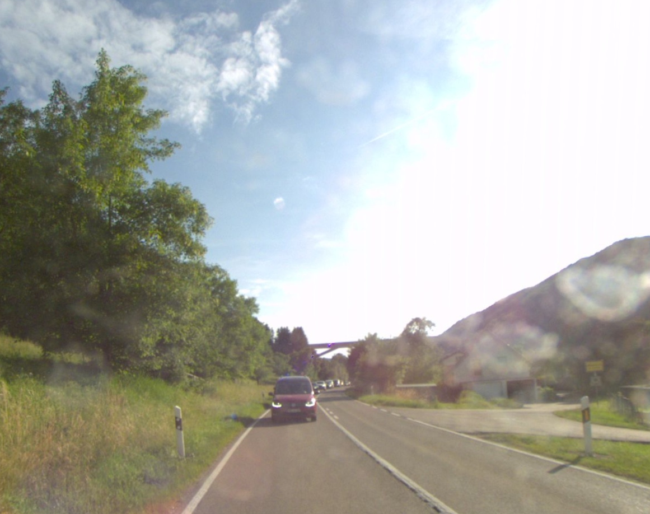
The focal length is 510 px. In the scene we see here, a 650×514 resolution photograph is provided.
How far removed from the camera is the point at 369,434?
14647mm

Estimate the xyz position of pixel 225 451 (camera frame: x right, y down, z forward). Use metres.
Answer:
(-2.48, 4.70, 11.79)

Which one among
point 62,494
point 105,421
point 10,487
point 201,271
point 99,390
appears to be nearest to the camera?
point 10,487

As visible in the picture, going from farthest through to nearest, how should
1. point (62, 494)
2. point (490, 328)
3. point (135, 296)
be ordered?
1. point (490, 328)
2. point (135, 296)
3. point (62, 494)

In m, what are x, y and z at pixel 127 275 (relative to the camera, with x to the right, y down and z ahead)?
(-7.43, 0.63, 18.76)

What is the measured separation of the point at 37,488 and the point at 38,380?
7051 mm

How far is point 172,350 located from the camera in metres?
25.0

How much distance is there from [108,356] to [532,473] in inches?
671

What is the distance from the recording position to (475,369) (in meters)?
62.2

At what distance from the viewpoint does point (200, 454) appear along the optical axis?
10020 mm

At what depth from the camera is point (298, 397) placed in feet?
62.9

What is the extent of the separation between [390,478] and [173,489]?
3.57 m

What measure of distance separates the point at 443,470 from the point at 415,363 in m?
43.6

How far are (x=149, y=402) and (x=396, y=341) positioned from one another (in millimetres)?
34544

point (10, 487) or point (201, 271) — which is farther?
point (201, 271)

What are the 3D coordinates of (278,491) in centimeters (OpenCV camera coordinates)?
(-70, 348, 709)

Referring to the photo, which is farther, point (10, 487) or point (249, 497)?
point (249, 497)

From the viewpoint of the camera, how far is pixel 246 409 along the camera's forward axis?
24.6 meters

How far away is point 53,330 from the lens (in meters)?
17.3

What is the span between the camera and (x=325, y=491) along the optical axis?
278 inches

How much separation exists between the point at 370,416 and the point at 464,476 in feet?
44.6

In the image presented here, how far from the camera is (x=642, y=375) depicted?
187 feet

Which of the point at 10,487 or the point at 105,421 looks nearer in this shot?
the point at 10,487
